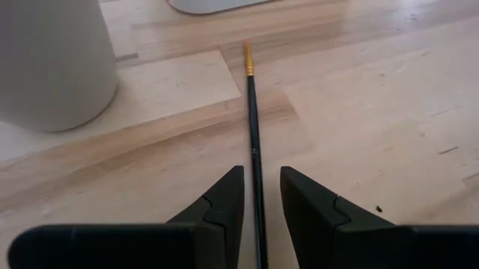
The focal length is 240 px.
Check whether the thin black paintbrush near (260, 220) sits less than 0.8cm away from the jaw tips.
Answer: nope
